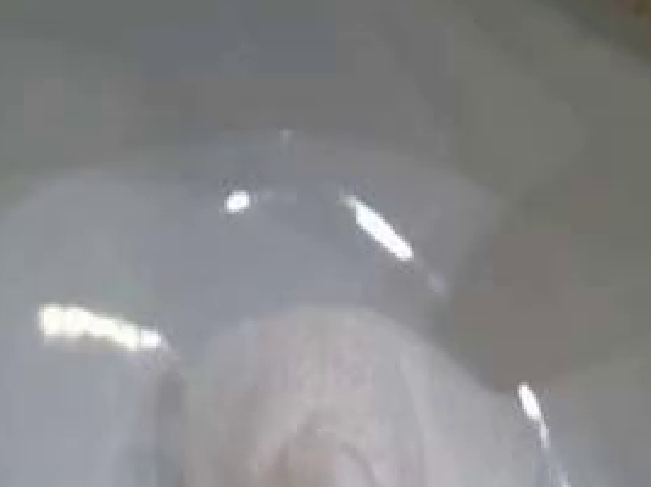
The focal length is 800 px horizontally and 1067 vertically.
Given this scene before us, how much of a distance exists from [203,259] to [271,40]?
6.8cm

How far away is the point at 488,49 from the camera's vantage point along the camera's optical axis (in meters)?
0.320

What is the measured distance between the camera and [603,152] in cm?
31.8

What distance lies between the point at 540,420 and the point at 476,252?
0.059 m

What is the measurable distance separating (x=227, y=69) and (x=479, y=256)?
0.388ft

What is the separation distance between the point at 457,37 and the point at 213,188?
105 mm

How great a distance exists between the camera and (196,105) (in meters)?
0.303

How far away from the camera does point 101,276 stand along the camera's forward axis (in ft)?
0.958

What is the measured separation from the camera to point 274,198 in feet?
1.054

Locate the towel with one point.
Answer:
[335,449]

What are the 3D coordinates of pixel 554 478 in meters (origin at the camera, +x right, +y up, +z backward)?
(0.094, -0.073, -0.323)

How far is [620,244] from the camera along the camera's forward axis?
0.322m

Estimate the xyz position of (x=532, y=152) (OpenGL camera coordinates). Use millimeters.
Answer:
(83, 27, -328)

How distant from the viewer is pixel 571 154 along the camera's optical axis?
32.3 cm

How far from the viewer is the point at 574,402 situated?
1.074 feet

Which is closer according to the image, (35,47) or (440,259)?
(35,47)
